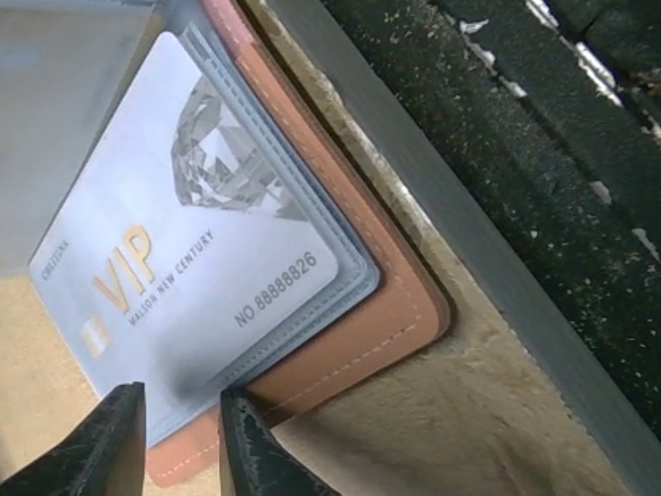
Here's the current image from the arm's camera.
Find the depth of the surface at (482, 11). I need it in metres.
About 0.098 metres

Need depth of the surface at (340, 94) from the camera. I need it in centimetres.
About 11.8 centimetres

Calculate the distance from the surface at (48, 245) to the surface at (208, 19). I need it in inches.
About 3.0 inches

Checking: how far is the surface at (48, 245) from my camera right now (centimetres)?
About 16.2 centimetres

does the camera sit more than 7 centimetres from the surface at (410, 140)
Yes

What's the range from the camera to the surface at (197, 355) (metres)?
About 0.140 metres

